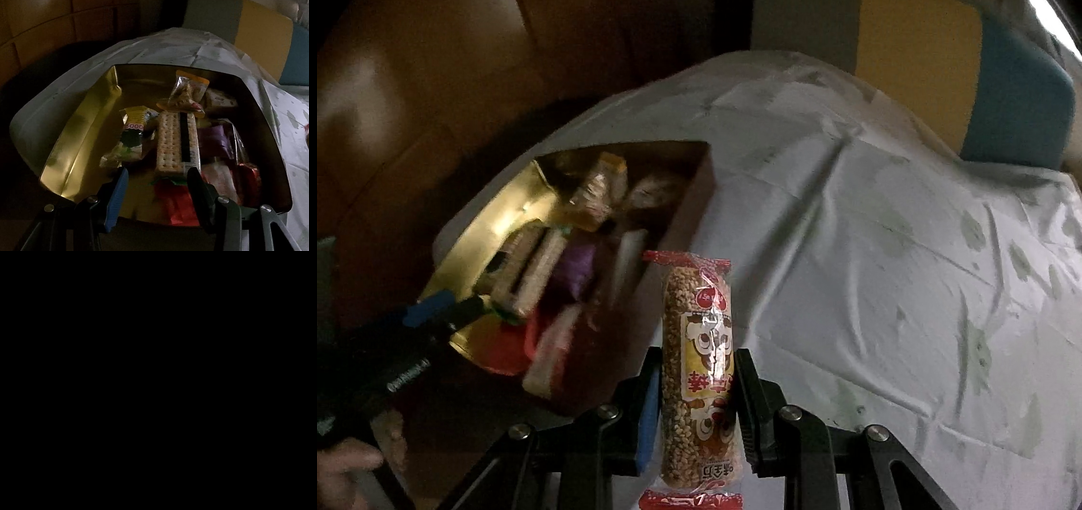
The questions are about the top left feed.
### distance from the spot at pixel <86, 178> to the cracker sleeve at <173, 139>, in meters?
0.122 m

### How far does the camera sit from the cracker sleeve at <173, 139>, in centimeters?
17.1 cm

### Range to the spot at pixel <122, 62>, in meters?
0.403 m

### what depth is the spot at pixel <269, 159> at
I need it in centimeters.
16.0 cm

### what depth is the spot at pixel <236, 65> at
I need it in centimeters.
48.2 cm

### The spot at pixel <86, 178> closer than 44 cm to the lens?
Yes

